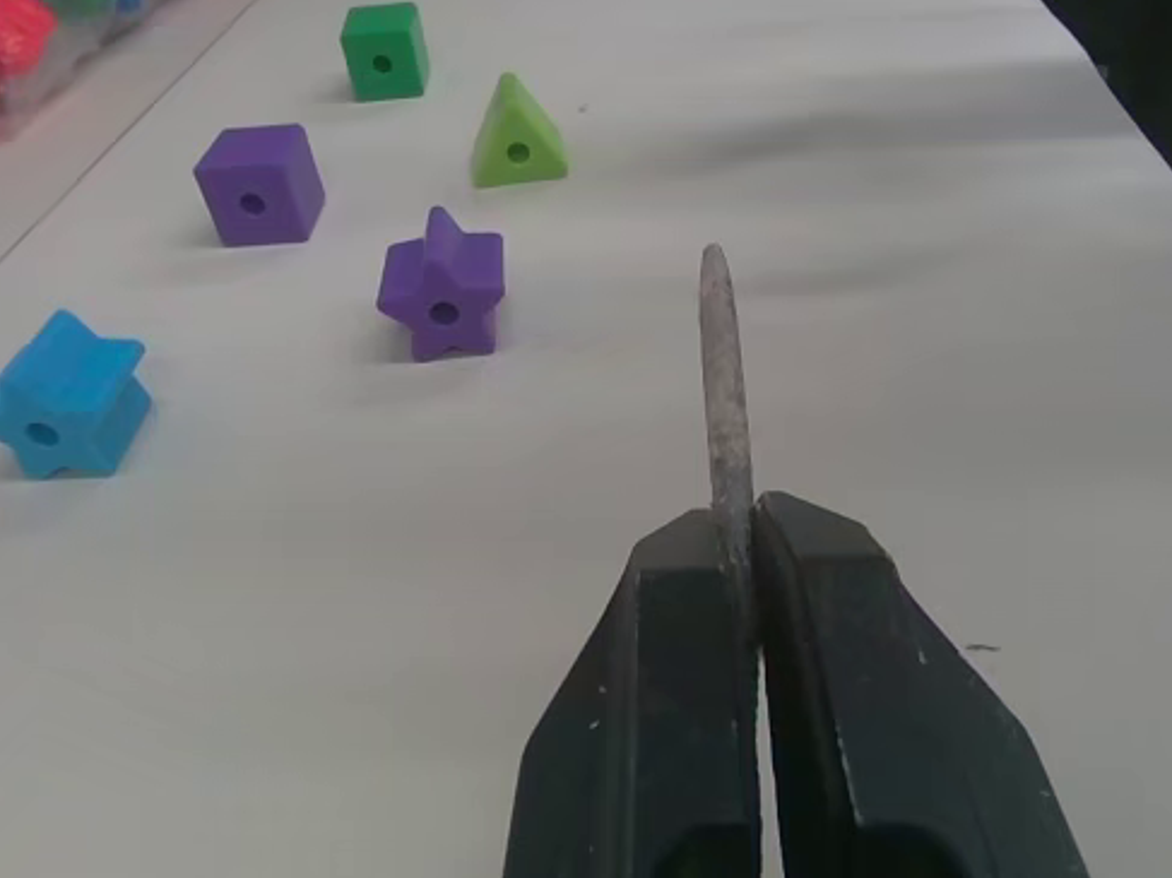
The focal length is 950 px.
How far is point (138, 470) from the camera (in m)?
0.23
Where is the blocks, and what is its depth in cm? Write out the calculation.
Pixel: (441, 285)
Endpoints: (441, 208), (441, 357)
Apparent size = 357 - 208 = 149 px
Real size: about 4.0 cm
Depth = focal length * real size / apparent size = 950 * 4.0 / 149 = 25.5 cm
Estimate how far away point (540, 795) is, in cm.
6.4
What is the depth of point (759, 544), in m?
0.09
